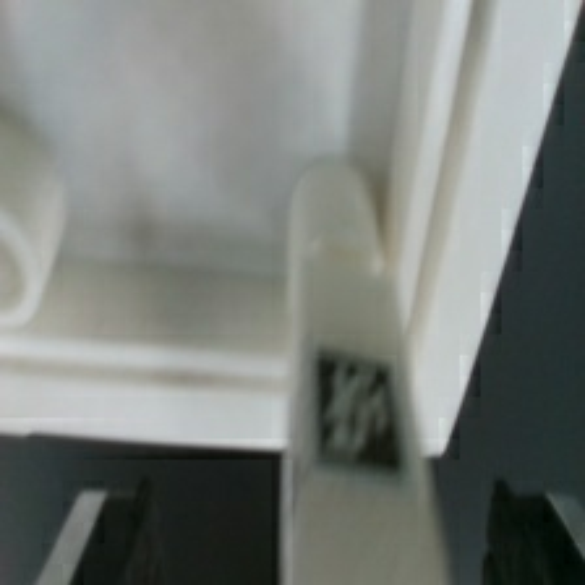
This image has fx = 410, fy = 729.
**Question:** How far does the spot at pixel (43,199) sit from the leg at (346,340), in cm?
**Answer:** It's about 10.5 cm.

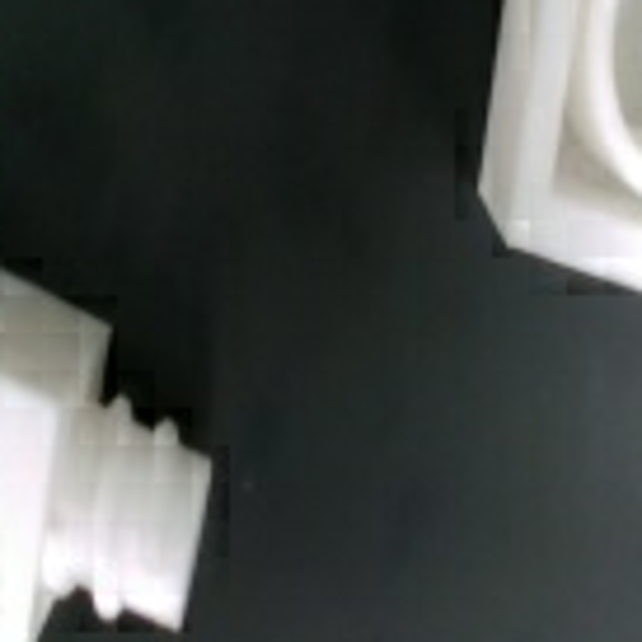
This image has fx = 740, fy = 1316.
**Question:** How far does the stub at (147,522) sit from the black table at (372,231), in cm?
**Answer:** It's about 5.6 cm.

